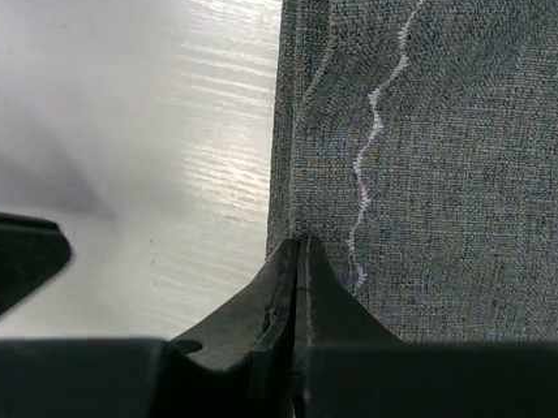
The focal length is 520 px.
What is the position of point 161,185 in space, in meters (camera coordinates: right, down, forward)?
(-0.042, -0.009, 0.188)

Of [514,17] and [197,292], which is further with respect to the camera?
[197,292]

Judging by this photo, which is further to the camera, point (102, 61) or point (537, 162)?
point (102, 61)

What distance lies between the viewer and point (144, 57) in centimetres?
17.4

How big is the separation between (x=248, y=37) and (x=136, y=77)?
4.2cm

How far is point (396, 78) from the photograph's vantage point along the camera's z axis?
14.9 centimetres

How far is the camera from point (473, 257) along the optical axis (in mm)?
162

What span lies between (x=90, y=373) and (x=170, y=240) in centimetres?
16.2

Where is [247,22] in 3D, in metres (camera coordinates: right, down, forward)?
(-0.010, -0.059, 0.163)

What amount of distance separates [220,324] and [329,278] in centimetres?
3.0

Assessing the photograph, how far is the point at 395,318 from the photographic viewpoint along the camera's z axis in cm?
17.3

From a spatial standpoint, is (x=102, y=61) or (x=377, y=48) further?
(x=102, y=61)

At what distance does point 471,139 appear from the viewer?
0.153m

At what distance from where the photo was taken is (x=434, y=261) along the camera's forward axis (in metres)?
0.164

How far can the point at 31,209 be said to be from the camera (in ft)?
0.666

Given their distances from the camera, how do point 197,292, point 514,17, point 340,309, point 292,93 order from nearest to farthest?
1. point 340,309
2. point 514,17
3. point 292,93
4. point 197,292

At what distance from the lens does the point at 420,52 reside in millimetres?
144

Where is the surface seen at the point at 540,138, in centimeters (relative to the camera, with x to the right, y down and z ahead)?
(7.9, -2.1, 14.9)

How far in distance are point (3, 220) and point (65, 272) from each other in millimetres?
53

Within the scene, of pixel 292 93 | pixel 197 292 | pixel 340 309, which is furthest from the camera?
pixel 197 292

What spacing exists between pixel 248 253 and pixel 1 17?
118 mm

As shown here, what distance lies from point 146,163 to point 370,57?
0.289ft

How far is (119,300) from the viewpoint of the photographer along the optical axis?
8.16 inches
